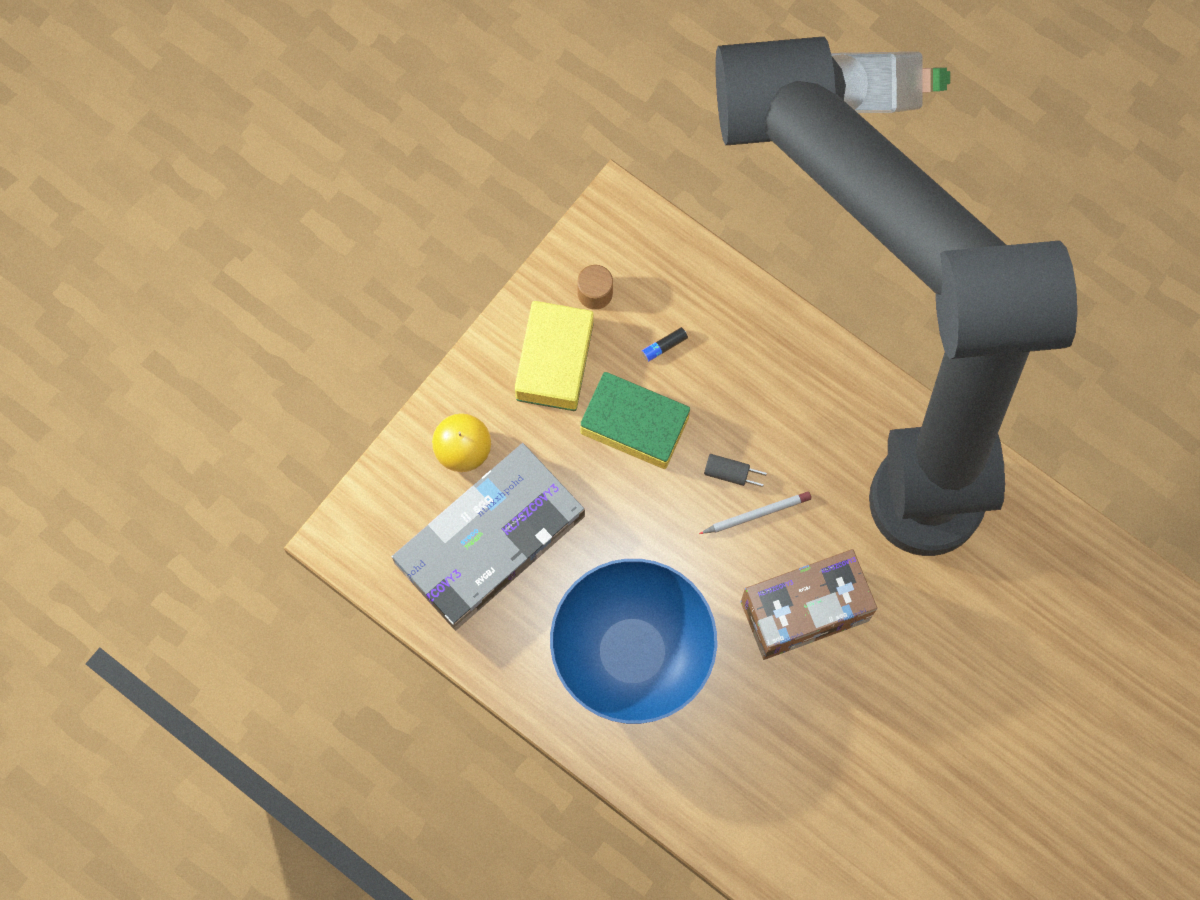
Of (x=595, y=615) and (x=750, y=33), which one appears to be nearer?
(x=595, y=615)

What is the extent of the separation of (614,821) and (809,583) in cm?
92.7

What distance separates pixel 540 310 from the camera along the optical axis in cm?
221.6

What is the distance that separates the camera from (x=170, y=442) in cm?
307.4

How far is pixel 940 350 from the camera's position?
3.118m

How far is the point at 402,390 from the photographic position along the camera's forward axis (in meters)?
3.098

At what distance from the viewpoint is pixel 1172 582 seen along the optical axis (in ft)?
7.160

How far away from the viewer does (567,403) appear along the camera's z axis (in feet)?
7.232

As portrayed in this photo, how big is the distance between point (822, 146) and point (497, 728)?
1.336 m

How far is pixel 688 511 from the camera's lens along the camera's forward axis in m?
2.200

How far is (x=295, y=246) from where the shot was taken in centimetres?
315.7

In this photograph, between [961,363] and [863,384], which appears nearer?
[961,363]

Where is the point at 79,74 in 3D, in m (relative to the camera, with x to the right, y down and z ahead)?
(-0.797, -0.575, 3.231)

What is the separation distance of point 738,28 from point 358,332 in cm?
75.6

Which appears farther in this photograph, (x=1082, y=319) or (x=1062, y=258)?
(x=1082, y=319)

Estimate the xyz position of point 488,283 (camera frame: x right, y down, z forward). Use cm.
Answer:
(-16.6, -24.8, 314.3)

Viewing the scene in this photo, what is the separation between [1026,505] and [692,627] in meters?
0.377
